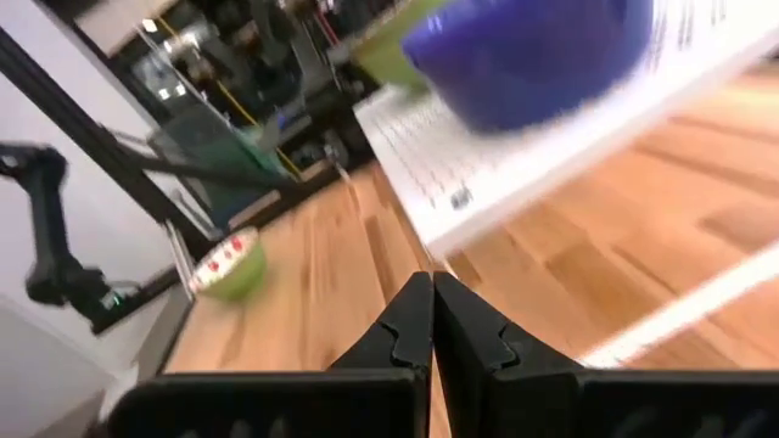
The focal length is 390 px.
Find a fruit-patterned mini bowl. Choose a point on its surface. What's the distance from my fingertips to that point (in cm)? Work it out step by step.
Where the fingertips would meet: pixel (435, 287), depth ~ 10.9 cm
Fruit-patterned mini bowl: pixel (228, 274), depth ~ 51.2 cm
Ahead = object depth - fingertip depth = 51.2 - 10.9 = 40.3 cm
Right of the fingertips ~ -23.1 cm
Down from the fingertips ~ 5.2 cm
Straight-line distance = sqrt(ahead**2 + right**2 + down**2) = sqrt(40.3**2 + (-23.1)**2 + 5.2**2) = 46.7 cm
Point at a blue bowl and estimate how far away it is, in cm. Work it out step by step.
Position in the image: (517, 59)
Edges: (415, 65), (632, 65)
Apparent size = 632 - 415 = 217 px
Actual size ~ 9.2 cm
Depth = focal length * actual size / apparent size = 390 * 9.2 / 217 = 16.5 cm
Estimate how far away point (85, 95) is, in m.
2.91
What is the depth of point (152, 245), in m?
2.35
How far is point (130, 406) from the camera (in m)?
0.04
